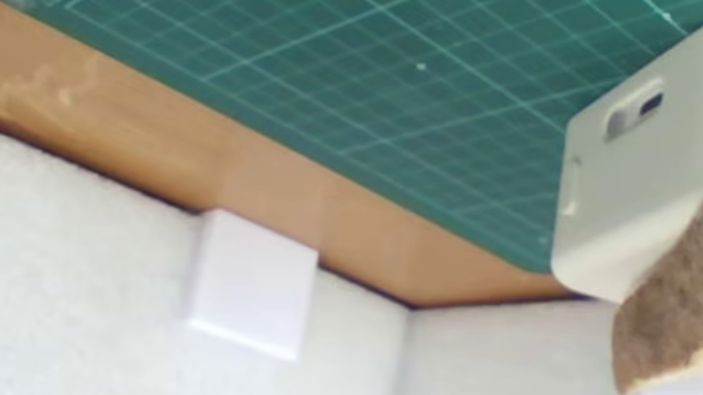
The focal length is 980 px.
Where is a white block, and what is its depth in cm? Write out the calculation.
Pixel: (250, 285)
Opposite edges: (240, 344), (262, 228)
Apparent size = sqrt((262 - 240)^2 + (344 - 228)^2) = 118 px
Actual size: about 6.6 cm
Distance from the camera = focal length * actual size / apparent size = 980 * 6.6 / 118 = 54.8 cm
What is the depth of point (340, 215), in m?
0.52
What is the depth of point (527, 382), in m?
0.56
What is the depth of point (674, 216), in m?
0.28
